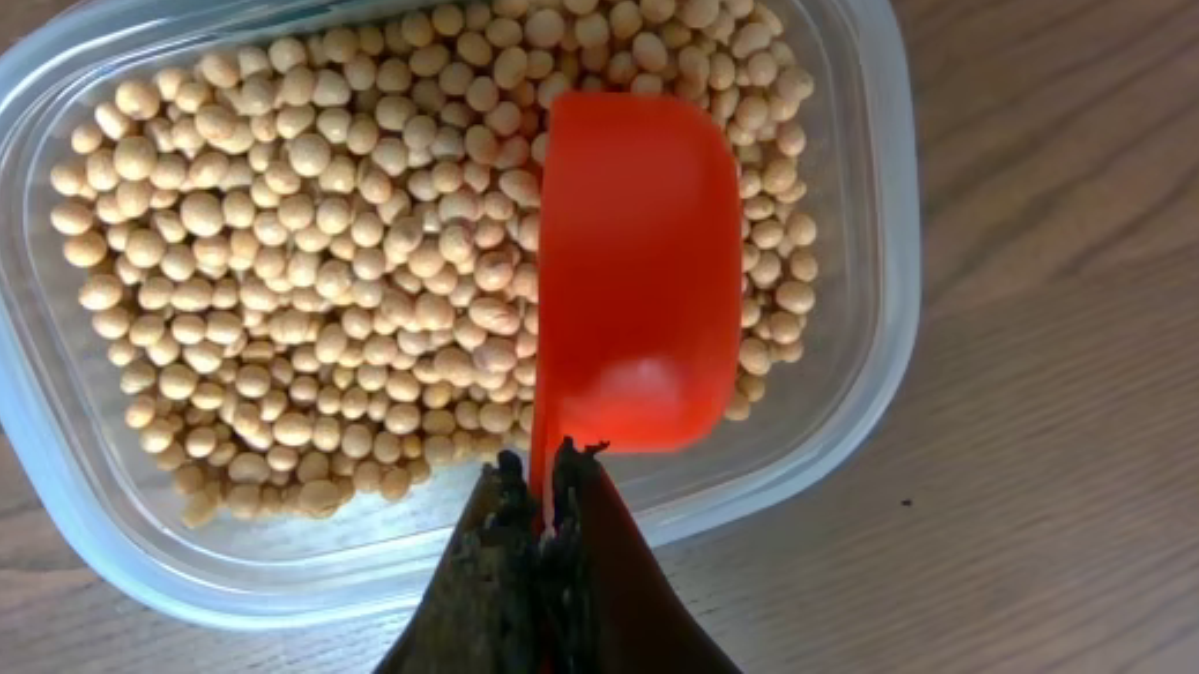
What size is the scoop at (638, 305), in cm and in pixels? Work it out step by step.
Actual span ~ 5.4 cm
Edge pixels: (633, 452), (646, 94)
Span in pixels = sqrt((646 - 633)**2 + (452 - 94)**2) = 358 px
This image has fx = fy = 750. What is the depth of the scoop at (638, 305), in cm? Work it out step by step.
Distance = focal length * actual span / span in pixels = 750 * 5.4 / 358 = 11.3 cm
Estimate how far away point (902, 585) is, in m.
0.255
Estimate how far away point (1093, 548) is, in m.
0.262
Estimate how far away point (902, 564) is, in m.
0.252
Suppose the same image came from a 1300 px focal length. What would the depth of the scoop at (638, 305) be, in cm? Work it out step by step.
Distance = focal length * actual span / span in pixels = 1300 * 5.4 / 358 = 19.6 cm
